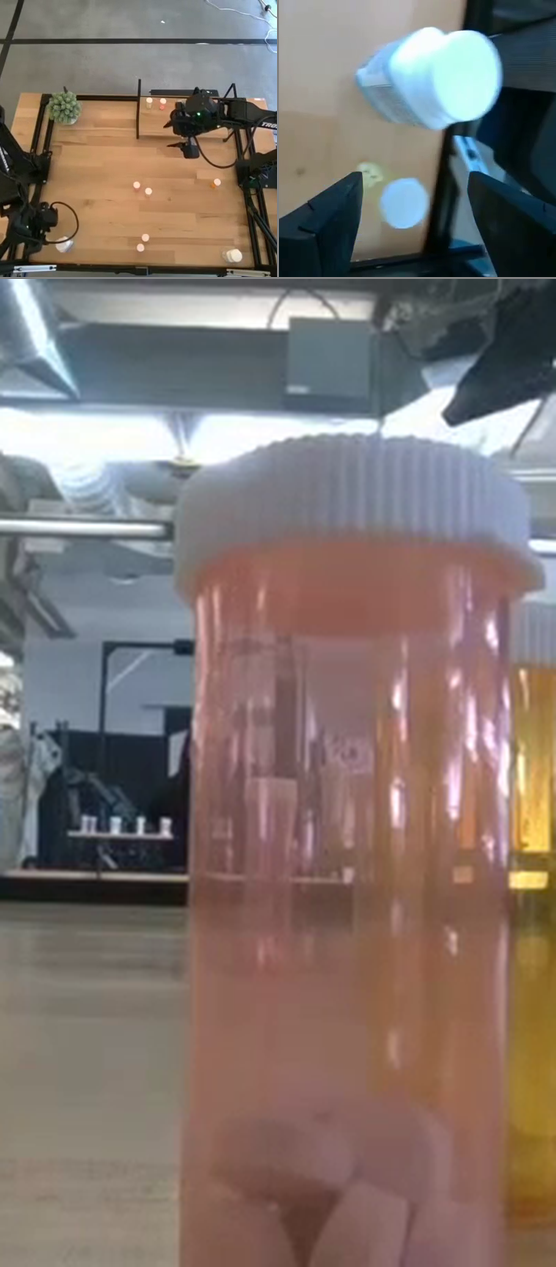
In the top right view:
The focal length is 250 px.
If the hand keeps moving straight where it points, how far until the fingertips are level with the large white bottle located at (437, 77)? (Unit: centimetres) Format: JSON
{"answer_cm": 1.0}
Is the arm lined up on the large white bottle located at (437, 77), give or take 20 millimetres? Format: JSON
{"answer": false}
